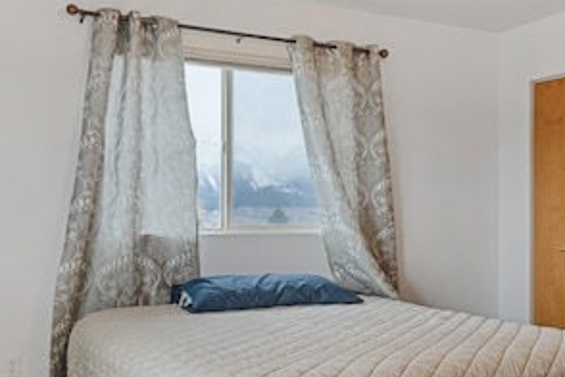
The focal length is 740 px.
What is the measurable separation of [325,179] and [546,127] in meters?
1.51

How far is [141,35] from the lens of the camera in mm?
3829

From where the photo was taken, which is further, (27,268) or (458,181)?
(458,181)

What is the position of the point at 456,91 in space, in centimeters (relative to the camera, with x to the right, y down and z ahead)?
(114, -64, 475)

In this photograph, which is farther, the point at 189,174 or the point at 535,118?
the point at 535,118

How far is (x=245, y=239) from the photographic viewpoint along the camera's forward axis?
13.5ft

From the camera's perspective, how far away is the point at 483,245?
4.81 m

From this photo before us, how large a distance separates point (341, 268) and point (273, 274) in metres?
0.42

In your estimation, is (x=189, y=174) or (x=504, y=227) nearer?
(x=189, y=174)

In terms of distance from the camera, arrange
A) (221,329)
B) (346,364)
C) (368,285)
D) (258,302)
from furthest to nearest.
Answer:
1. (368,285)
2. (258,302)
3. (221,329)
4. (346,364)

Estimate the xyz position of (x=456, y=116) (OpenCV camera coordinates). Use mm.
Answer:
(1145, -473, 4756)

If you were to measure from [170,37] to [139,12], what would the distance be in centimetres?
20

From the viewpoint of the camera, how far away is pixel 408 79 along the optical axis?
15.1 feet

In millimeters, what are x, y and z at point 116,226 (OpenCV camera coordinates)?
(-803, 187, 3709)

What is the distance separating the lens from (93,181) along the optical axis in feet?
12.0

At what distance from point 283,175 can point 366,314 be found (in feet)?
4.21

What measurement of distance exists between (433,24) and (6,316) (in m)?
3.00

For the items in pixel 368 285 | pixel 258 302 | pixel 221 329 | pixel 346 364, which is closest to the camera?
pixel 346 364

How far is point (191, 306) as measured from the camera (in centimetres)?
340

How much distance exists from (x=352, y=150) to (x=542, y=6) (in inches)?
56.0

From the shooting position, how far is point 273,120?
4318mm

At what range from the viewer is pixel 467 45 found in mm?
4802

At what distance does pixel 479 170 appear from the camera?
4823 millimetres
